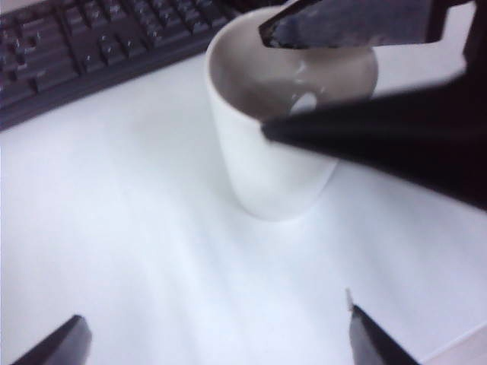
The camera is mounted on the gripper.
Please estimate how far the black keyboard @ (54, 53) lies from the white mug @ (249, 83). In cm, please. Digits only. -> 21
